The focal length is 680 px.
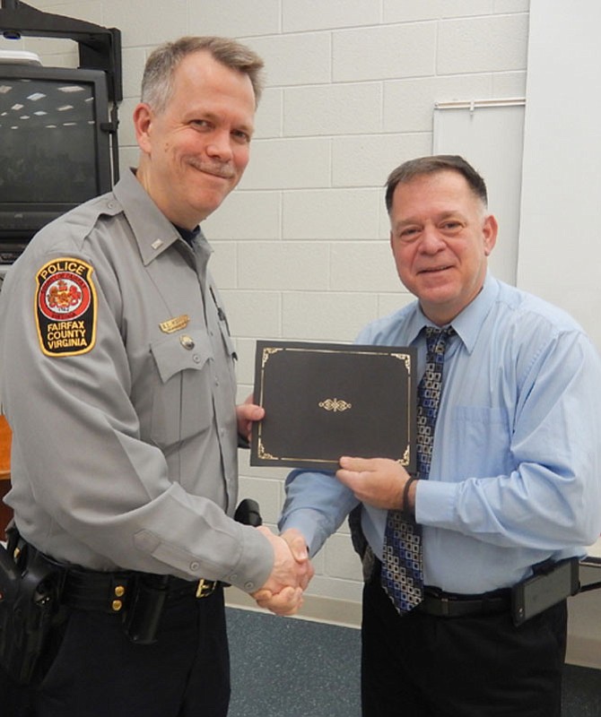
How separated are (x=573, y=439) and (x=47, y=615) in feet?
3.25

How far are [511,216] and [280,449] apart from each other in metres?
1.45

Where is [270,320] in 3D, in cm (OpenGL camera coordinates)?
(-12, 15, -276)

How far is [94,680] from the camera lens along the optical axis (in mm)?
1233

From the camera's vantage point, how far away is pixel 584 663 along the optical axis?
254cm

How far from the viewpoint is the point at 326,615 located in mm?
2812

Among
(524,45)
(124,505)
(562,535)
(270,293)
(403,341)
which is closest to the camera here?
(124,505)

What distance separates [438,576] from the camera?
1359 mm

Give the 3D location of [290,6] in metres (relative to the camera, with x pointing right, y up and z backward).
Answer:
(-0.04, 1.32, -2.56)

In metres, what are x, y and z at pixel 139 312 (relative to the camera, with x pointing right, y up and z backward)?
(-0.29, 0.08, -1.21)

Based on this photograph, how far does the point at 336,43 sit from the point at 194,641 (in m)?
2.11

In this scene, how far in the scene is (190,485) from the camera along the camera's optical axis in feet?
4.23

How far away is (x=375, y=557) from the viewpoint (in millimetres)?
1512

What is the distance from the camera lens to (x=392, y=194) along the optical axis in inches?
57.3

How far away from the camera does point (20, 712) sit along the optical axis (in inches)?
51.1

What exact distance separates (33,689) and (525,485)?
38.7 inches

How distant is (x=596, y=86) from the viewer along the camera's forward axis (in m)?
2.22

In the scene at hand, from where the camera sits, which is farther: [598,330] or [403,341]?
[598,330]

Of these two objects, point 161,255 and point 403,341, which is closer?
point 161,255

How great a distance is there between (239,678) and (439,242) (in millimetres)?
1790

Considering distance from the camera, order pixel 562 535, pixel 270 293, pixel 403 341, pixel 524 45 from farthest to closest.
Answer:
pixel 270 293 > pixel 524 45 > pixel 403 341 > pixel 562 535

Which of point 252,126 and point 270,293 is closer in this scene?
point 252,126

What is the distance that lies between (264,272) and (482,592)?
1.69 m
